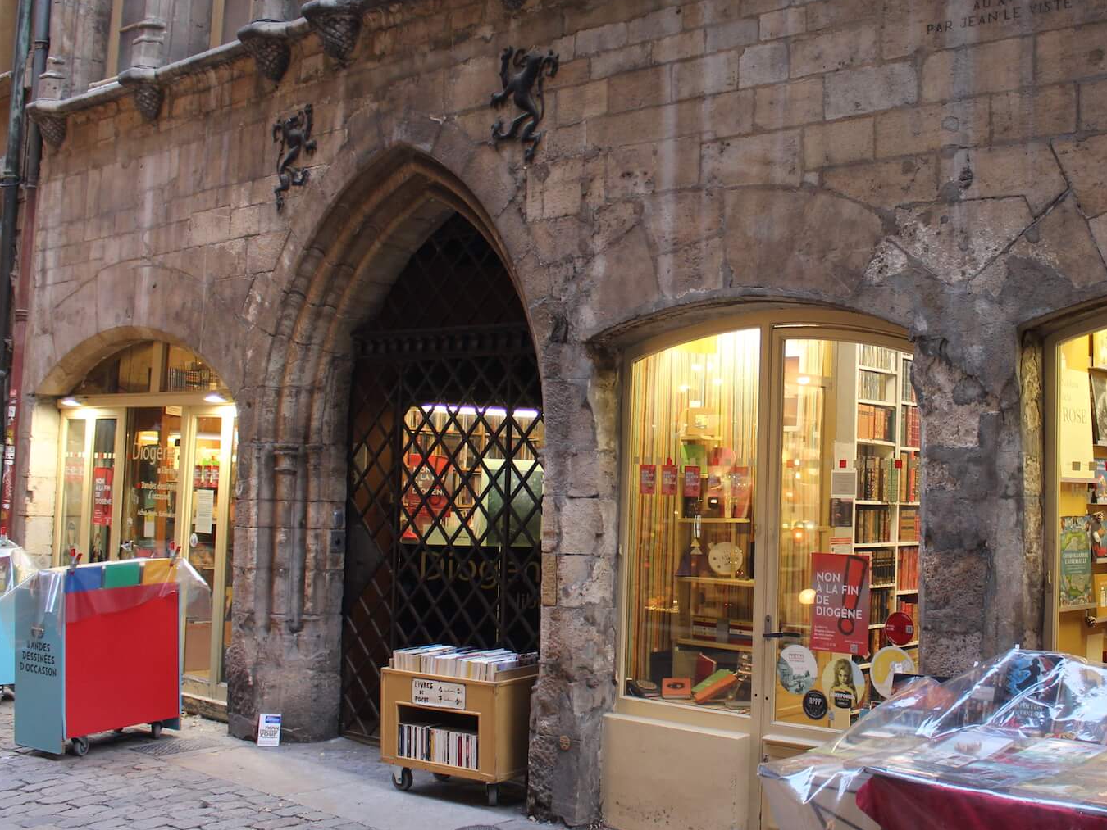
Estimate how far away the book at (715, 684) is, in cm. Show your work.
Edges: (693, 701), (737, 672)
Actual size ≈ 24.1 cm
Apparent size = √((737 − 693)² + (701 − 672)²) = 53 px
Focal length ≈ 1330 px
Distance = focal length × actual size / apparent size = 1330 × 24.1 / 53 = 604.8 cm
